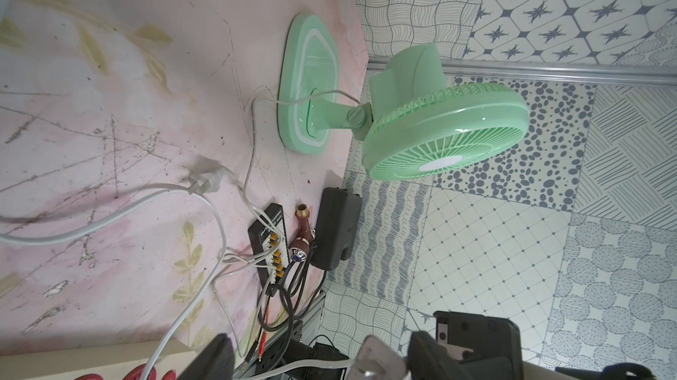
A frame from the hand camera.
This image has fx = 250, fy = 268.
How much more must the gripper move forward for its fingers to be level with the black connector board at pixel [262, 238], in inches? 9.7 in
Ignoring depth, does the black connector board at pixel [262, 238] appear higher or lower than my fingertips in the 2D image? Higher
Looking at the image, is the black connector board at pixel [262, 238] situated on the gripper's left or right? Left
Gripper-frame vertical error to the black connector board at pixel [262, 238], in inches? Down 4.8 in
